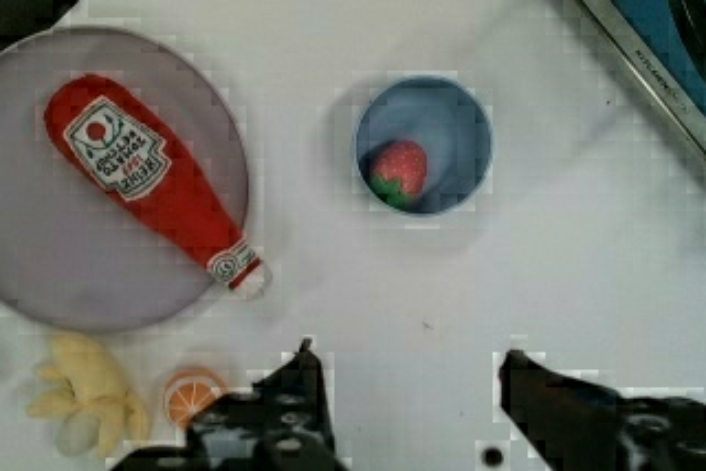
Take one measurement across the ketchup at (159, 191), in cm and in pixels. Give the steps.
True size ≈ 6.2 cm
Edges: (136, 217), (191, 157)
Size in pixels = √((191 - 136)² + (217 - 157)²) = 81 px
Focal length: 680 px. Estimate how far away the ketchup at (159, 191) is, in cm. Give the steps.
Distance = focal length · true size / size in pixels = 680 · 6.2 / 81 = 52.0 cm
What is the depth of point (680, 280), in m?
0.565
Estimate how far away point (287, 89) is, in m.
0.563
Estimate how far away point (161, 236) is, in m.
0.556
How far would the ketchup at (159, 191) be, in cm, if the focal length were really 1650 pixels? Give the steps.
Distance = focal length · true size / size in pixels = 1650 · 6.2 / 81 = 126.3 cm
